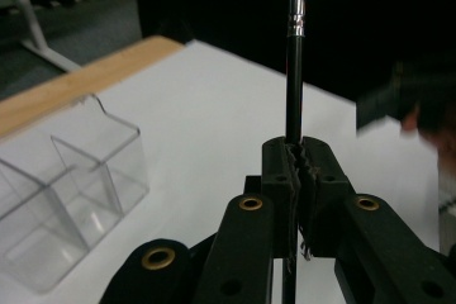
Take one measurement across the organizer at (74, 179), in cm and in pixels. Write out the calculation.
Actual size ~ 11.0 cm
Edge pixels: (9, 138), (106, 235)
Size in the image = sqrt((106 - 9)**2 + (235 - 138)**2) = 137 px
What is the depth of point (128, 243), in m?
0.259
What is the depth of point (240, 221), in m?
0.066
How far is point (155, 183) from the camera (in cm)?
31.1
